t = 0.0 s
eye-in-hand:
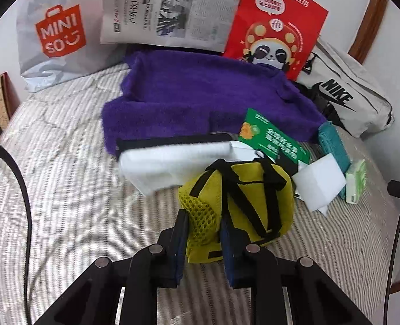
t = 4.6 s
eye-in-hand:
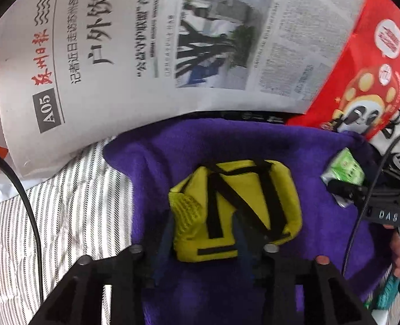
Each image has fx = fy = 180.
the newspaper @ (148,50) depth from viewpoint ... 9 centimetres
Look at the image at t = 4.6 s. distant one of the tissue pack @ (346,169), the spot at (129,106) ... the tissue pack @ (346,169)
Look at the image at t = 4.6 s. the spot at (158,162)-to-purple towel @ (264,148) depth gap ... 4 centimetres
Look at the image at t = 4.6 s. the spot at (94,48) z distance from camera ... 7 centimetres
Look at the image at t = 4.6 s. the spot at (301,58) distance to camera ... 12 centimetres
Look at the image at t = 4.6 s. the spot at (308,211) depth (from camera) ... 16 centimetres
